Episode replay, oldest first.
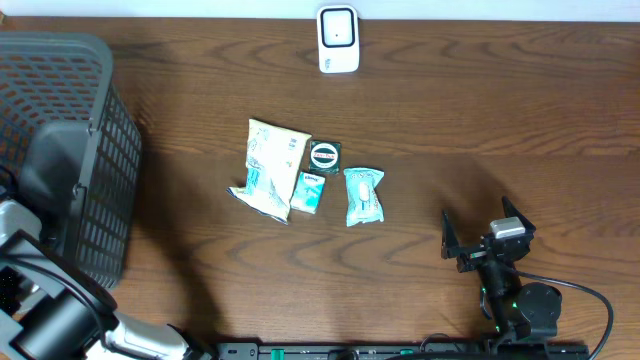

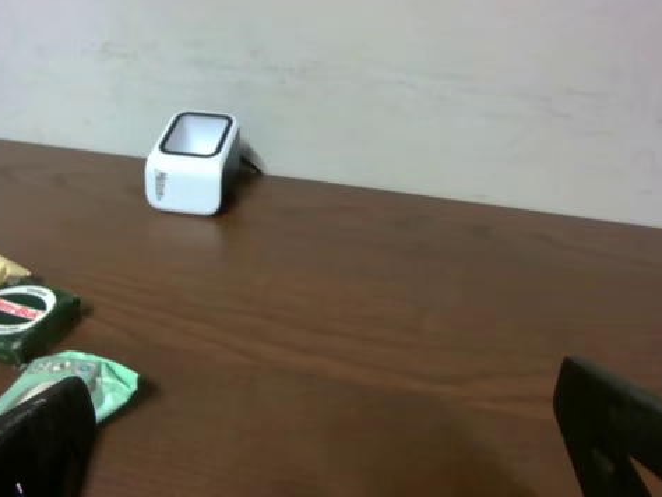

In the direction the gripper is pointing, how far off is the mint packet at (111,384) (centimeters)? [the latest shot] 14.4
